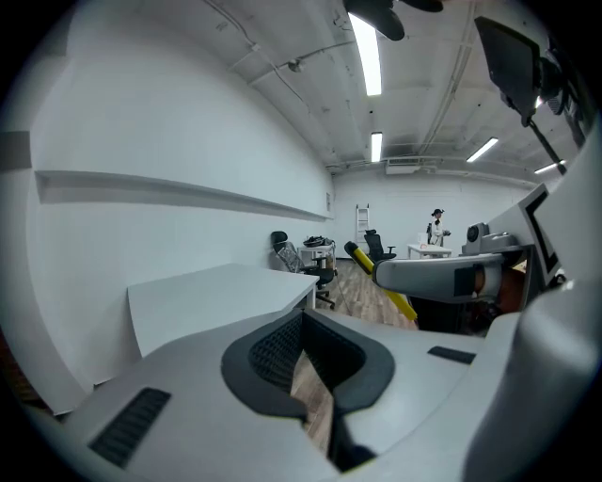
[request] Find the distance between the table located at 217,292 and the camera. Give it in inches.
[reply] 29.2
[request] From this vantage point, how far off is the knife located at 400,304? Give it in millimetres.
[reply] 121
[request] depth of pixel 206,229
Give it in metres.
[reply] 1.217
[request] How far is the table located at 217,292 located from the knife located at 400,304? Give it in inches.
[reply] 35.1
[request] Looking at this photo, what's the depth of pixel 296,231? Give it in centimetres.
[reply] 276.0
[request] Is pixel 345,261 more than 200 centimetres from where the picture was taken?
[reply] yes
